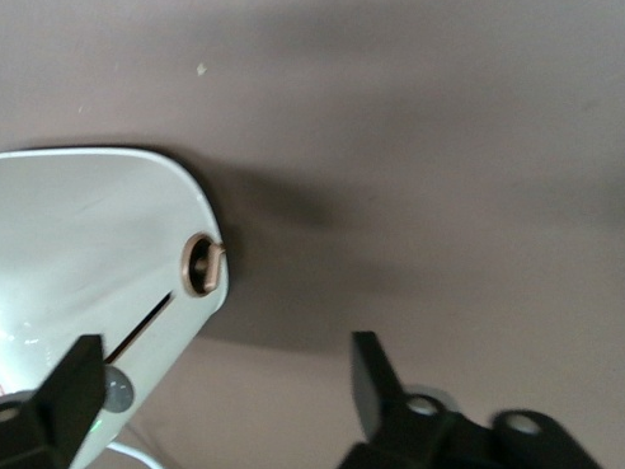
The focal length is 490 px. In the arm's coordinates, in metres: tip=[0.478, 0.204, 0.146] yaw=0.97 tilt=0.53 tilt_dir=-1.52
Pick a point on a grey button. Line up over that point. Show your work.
Grey button: at (116, 388)
Where the gripper would land: (358, 158)
Error right in the picture ≈ -0.065 m
Error up in the picture ≈ -0.061 m
Picture right, in the arm's axes = (cos(yaw), sin(yaw)) = (cos(0.97), sin(0.97)) = (0.565, 0.825)
Picture up, in the arm's axes = (-sin(yaw), cos(yaw)) = (-0.825, 0.565)
Move = error right × picture right + error up × picture up = -0.065 × (0.565, 0.825) + (-0.061) × (-0.825, 0.565) = (0.014, -0.088) m
Target = tip + move = (0.478, 0.204) + (0.014, -0.088) = (0.492, 0.116) m
Length of the move = √(0.014² + (-0.088)²) = 0.089 m
Lined up to begin with (within 0.02 m)? 0.089 ≥ 0.02, so no
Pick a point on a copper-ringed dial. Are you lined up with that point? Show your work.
Copper-ringed dial: at (201, 267)
Where the gripper would land: (358, 158)
Error right in the picture ≈ -0.082 m
Error up in the picture ≈ -0.068 m
Picture right, in the arm's axes = (cos(yaw), sin(yaw)) = (cos(0.97), sin(0.97)) = (0.565, 0.825)
Picture up, in the arm's axes = (-sin(yaw), cos(yaw)) = (-0.825, 0.565)
Move = error right × picture right + error up × picture up = -0.082 × (0.565, 0.825) + (-0.068) × (-0.825, 0.565) = (0.010, -0.106) m
Target = tip + move = (0.478, 0.204) + (0.010, -0.106) = (0.488, 0.098) m
Length of the move = √(0.010² + (-0.106)²) = 0.106 m
Lined up (within 0.02 m)? 0.106 ≥ 0.02, so no
